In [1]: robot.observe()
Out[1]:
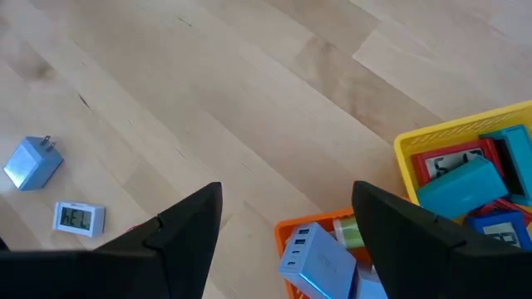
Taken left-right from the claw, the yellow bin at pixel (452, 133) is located 13.8 cm right.
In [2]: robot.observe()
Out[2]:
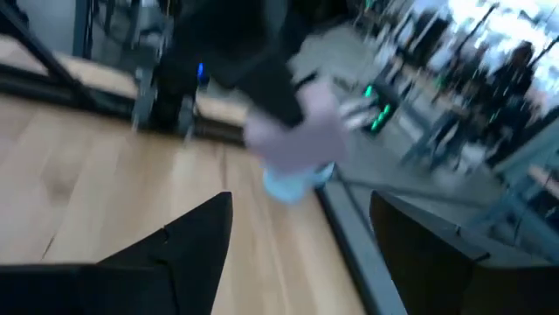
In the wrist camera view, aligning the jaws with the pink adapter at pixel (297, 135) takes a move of 0.2 cm left and 2.0 cm up.
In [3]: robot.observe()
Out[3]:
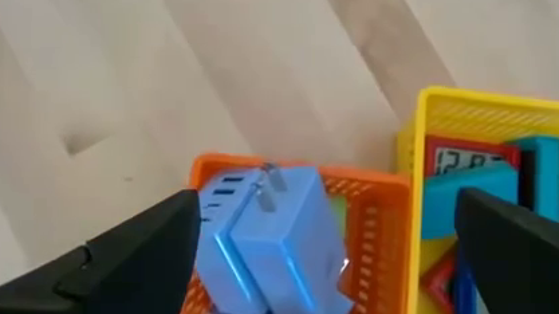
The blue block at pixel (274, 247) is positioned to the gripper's left.
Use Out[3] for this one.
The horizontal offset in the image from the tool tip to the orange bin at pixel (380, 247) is 3.9 cm right.
